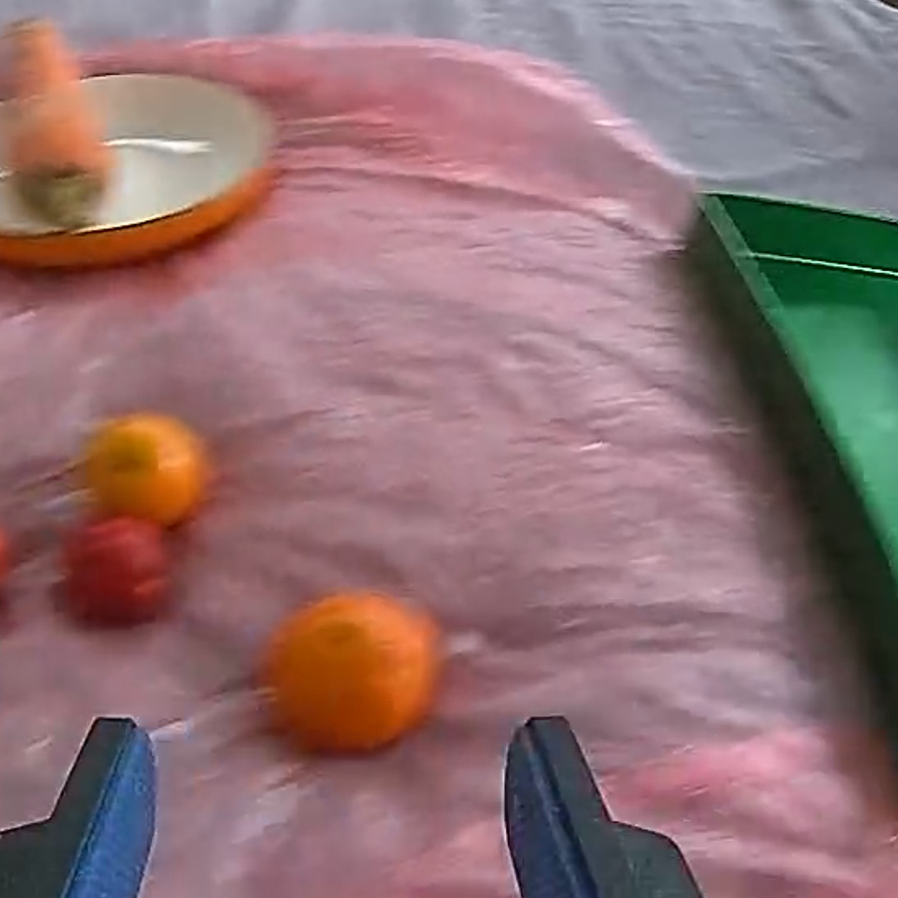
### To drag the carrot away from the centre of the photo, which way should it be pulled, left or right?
Left.

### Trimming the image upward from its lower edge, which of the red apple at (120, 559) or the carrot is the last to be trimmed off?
The carrot.

